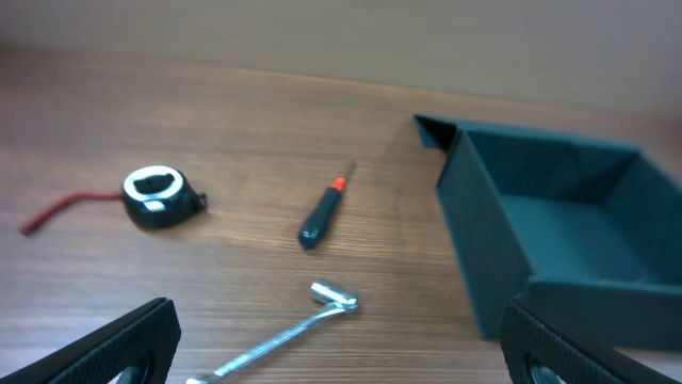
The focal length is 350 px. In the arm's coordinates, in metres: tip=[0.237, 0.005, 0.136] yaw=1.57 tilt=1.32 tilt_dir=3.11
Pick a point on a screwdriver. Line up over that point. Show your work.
Screwdriver: at (315, 224)
Where the gripper would land: below the picture
Error right in the picture ~ -0.006 m
Error up in the picture ~ 0.160 m
Picture right, in the arm's axes = (cos(yaw), sin(yaw)) = (cos(1.57), sin(1.57)) = (0.001, 1.000)
Picture up, in the arm's axes = (-sin(yaw), cos(yaw)) = (-1.000, 0.001)
Move = error right * picture right + error up * picture up = -0.006 * (0.001, 1.000) + 0.160 * (-1.000, 0.001) = (-0.160, -0.006) m
Goal = tip + move = (0.237, 0.005) + (-0.160, -0.006) = (0.077, -0.001) m
Distance to move = sqrt((-0.160)**2 + (-0.006)**2) = 0.160 m
Lined up before moving (within 0.02 m)? 0.160 >= 0.02, so no
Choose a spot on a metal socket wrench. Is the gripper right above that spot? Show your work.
Metal socket wrench: at (339, 300)
Where the gripper would land: below the picture
Error right in the picture ~ 0.016 m
Error up in the picture ~ 0.090 m
Picture right, in the arm's axes = (cos(yaw), sin(yaw)) = (cos(1.57), sin(1.57)) = (0.001, 1.000)
Picture up, in the arm's axes = (-sin(yaw), cos(yaw)) = (-1.000, 0.001)
Move = error right * picture right + error up * picture up = 0.016 * (0.001, 1.000) + 0.090 * (-1.000, 0.001) = (-0.090, 0.016) m
Goal = tip + move = (0.237, 0.005) + (-0.090, 0.016) = (0.147, 0.021) m
Distance to move = sqrt((-0.090)**2 + 0.016**2) = 0.091 m
Lined up (within 0.02 m)? 0.091 >= 0.02, so no
